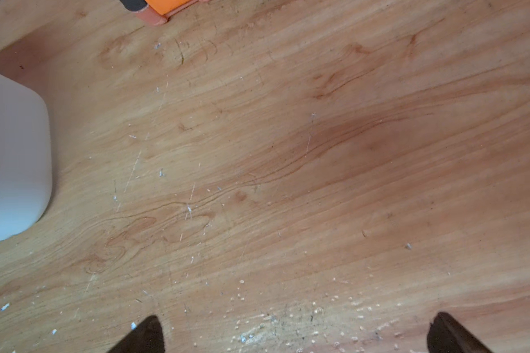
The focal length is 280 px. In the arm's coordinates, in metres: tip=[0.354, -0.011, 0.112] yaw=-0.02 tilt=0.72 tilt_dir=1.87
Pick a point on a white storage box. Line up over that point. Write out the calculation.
White storage box: at (10, 184)
Spot straight below the gripper: (338, 283)
Offset right in the picture: about -0.267 m
Offset up in the picture: about 0.067 m
Picture right, in the arm's axes = (cos(yaw), sin(yaw)) = (cos(-0.02), sin(-0.02)) = (1.000, -0.020)
Picture up, in the arm's axes = (-sin(yaw), cos(yaw)) = (0.020, 1.000)
Move = offset right * picture right + offset up * picture up = -0.267 * (1.000, -0.020) + 0.067 * (0.020, 1.000) = (-0.266, 0.072) m
New position = tip + move = (0.354, -0.011) + (-0.266, 0.072) = (0.088, 0.061) m
Length of the move = sqrt((-0.266)^2 + 0.072^2) = 0.276 m
Lined up already (within 0.02 m)? 0.276 >= 0.02, so no
